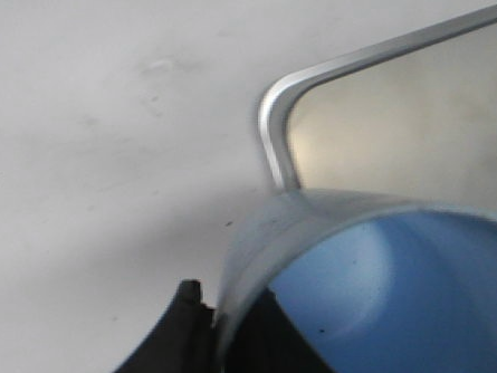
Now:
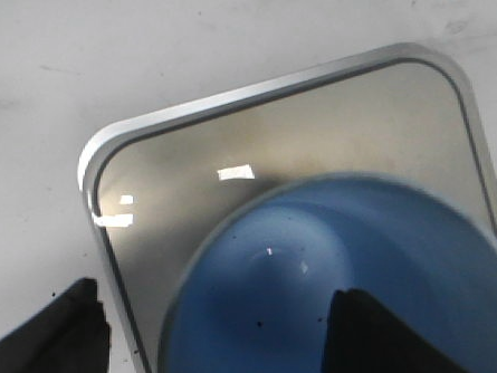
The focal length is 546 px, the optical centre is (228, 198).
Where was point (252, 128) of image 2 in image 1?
[413, 71]
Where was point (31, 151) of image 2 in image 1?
[211, 105]
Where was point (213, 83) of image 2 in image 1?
[359, 40]
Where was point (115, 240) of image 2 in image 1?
[302, 168]
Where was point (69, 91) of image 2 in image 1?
[240, 52]
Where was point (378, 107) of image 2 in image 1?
out of view
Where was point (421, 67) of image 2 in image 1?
out of view
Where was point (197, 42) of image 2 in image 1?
[344, 6]
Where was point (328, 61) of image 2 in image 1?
[457, 16]
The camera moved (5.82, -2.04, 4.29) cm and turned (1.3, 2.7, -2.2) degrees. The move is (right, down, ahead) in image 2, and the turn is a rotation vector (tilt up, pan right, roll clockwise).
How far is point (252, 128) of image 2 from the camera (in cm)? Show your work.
Match in image 1: (413, 71)
Lens distortion: small
Without the rotation = (413, 71) rotated by (-1.3, -2.7, 2.2) degrees = (388, 92)
Shift in x = 388 - 252 = 136 px
Pixels from centre = 388 - 228 = 160 px
Depth = (focal length * move right - pixels from centre * move ahead) / shift = (546 * 5.82 - 160 * 4.29) / 136 = (3177.72 - 686.4) / 136 = 2491.32 / 136 = 18.3 cm
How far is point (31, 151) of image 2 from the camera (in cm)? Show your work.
Match in image 1: (211, 105)
Lens distortion: small
Without the rotation = (211, 105) rotated by (-1.3, -2.7, 2.2) degrees = (189, 116)
Shift in x = 189 - 31 = 158 px
Pixels from centre = 189 - 228 = -39 px
Depth = (focal length * move right - pixels from centre * move ahead) / shift = (546 * 5.82 - (-39) * 4.29) / 158 = (3177.72 - (-167.31)) / 158 = 3345.03 / 158 = 21.2 cm
